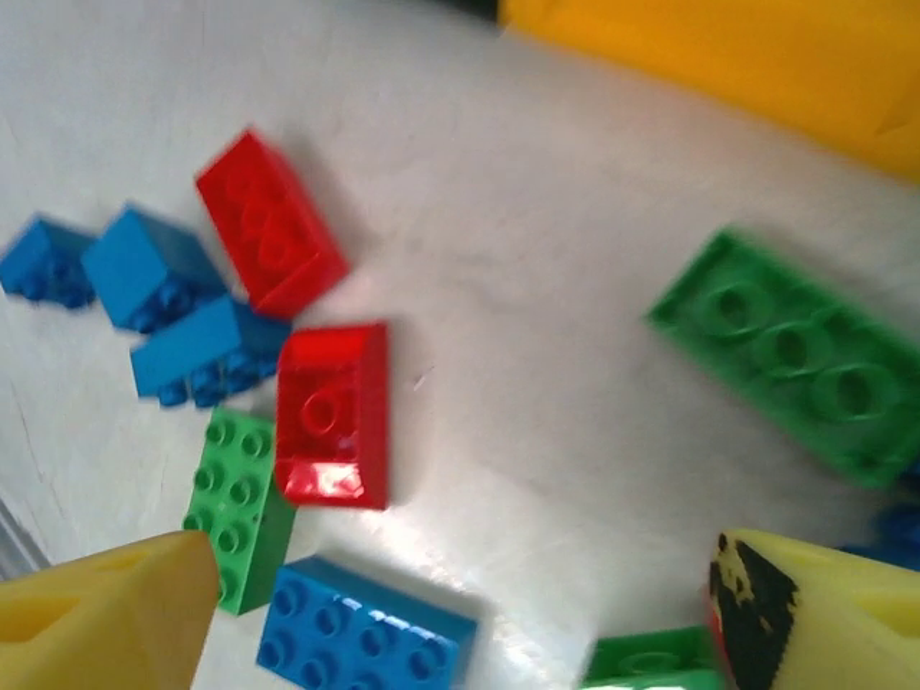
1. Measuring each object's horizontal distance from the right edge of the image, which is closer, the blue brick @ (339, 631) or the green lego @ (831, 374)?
the green lego
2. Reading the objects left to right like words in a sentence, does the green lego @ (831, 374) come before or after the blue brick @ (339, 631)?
after
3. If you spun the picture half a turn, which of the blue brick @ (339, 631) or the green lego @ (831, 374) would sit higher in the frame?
the blue brick
